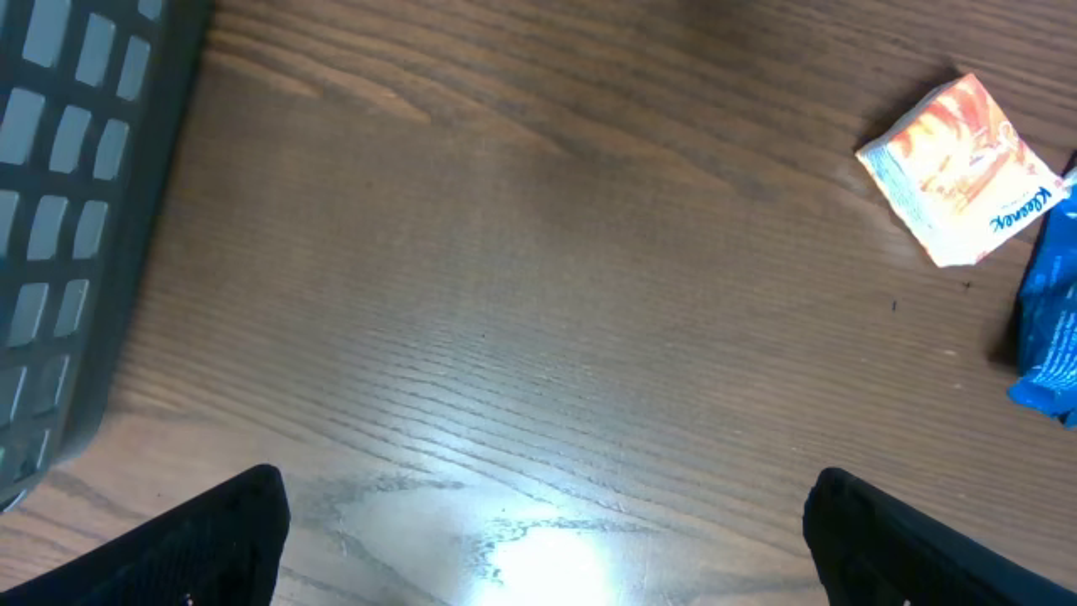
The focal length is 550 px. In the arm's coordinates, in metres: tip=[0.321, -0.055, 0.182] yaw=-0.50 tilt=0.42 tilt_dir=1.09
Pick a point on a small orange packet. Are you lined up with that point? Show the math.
Small orange packet: pixel (966, 184)
Where the gripper would land: (543, 354)
Error right in the image: about 0.195 m
Error up in the image: about 0.085 m
Image right, in the arm's axes = (cos(yaw), sin(yaw)) = (cos(-0.50), sin(-0.50)) = (0.878, -0.479)
Image up, in the arm's axes = (-sin(yaw), cos(yaw)) = (0.479, 0.878)
Move = error right * image right + error up * image up = 0.195 * (0.878, -0.479) + 0.085 * (0.479, 0.878) = (0.212, -0.019) m
Goal = tip + move = (0.321, -0.055) + (0.212, -0.019) = (0.533, -0.074) m
Length of the move = sqrt(0.212^2 + (-0.019)^2) = 0.213 m
Lined up (within 0.02 m)? 0.213 >= 0.02, so no
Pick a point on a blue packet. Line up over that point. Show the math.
Blue packet: pixel (1045, 389)
Where the gripper would land: (543, 354)
Error right in the image: about 0.256 m
Error up in the image: about -0.014 m
Image right, in the arm's axes = (cos(yaw), sin(yaw)) = (cos(-0.50), sin(-0.50)) = (0.878, -0.479)
Image up, in the arm's axes = (-sin(yaw), cos(yaw)) = (0.479, 0.878)
Move = error right * image right + error up * image up = 0.256 * (0.878, -0.479) + (-0.014) * (0.479, 0.878) = (0.218, -0.135) m
Goal = tip + move = (0.321, -0.055) + (0.218, -0.135) = (0.539, -0.190) m
Length of the move = sqrt(0.218^2 + (-0.135)^2) = 0.256 m
Lined up before moving (within 0.02 m)? 0.256 >= 0.02, so no
